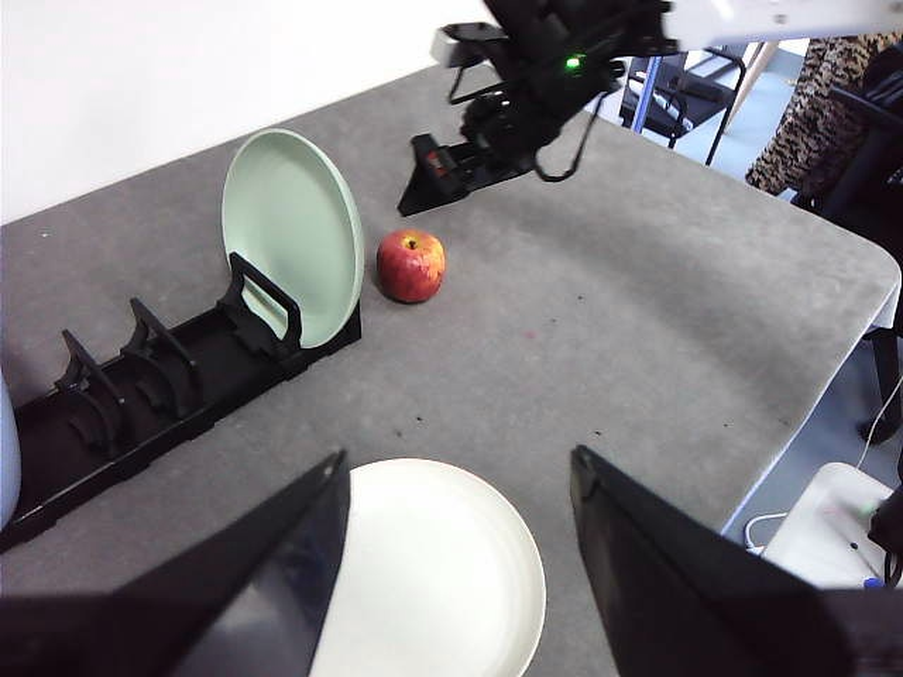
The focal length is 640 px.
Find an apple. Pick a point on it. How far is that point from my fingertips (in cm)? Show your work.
Where the fingertips would meet: pixel (461, 468), depth ~ 13.3 cm
Apple: pixel (412, 254), depth ~ 66.1 cm
Ahead = object depth - fingertip depth = 66.1 - 13.3 = 52.8 cm
Right of the fingertips ~ -5.1 cm
Down from the fingertips ~ -11.5 cm
Distance = sqrt(ahead**2 + right**2 + down**2) = sqrt(52.8**2 + (-5.1)**2 + (-11.5)**2) = 54.3 cm
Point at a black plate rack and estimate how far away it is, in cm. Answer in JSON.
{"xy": [167, 387], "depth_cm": 56.5}
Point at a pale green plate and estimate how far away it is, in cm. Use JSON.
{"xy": [289, 212], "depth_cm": 61.3}
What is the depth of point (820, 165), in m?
1.553
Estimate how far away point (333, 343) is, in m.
0.630
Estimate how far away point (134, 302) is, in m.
0.561
